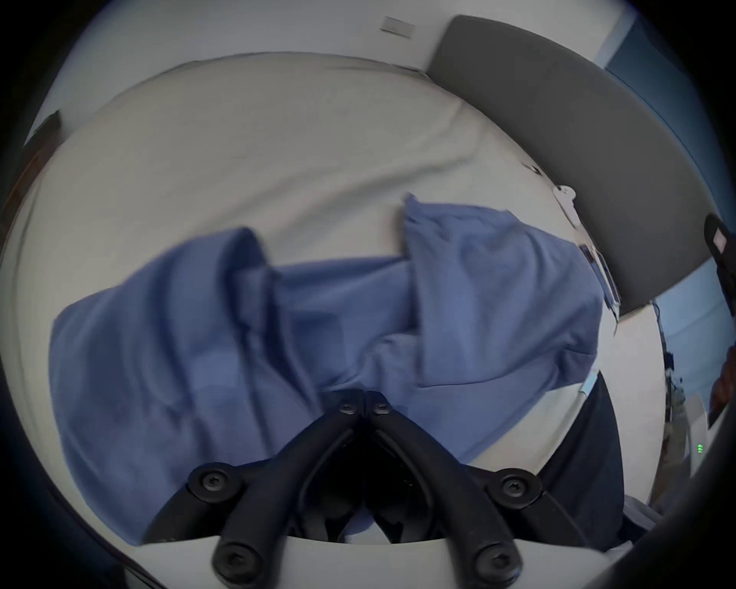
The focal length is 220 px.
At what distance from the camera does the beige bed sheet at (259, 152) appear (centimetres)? 17.6 cm.
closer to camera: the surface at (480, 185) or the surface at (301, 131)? The surface at (301, 131).
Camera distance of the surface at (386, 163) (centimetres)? 21.3 cm.
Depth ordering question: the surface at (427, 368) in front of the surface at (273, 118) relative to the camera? Yes.
